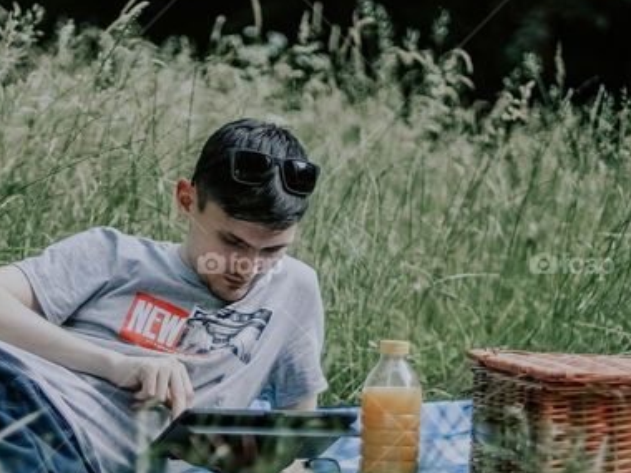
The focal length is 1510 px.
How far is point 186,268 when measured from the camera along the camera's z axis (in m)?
3.32

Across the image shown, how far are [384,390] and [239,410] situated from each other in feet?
0.96

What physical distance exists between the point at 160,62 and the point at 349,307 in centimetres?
118

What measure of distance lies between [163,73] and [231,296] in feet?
6.77

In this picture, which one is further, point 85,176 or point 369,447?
point 85,176

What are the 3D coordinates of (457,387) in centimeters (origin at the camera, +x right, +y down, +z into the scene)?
(39, 41, 413)

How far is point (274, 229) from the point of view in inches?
122

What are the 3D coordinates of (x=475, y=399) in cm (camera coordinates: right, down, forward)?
(33, 34, 315)

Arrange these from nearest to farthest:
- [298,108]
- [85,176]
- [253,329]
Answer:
1. [253,329]
2. [85,176]
3. [298,108]

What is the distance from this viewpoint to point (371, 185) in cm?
473

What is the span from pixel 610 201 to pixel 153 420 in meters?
2.15

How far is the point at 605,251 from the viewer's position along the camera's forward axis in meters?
4.57

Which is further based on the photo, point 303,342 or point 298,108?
point 298,108

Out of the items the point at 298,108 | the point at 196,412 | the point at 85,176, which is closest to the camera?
the point at 196,412

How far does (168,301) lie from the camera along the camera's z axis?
10.8 feet

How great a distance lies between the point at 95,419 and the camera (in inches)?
123

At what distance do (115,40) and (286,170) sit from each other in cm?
168

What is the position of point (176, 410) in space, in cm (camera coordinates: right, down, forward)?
(-27, 34, 295)

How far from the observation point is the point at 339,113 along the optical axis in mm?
5690

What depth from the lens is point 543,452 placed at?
2.85 metres

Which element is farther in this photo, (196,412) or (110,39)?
(110,39)

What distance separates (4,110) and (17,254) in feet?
1.99

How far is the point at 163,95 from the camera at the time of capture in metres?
5.29
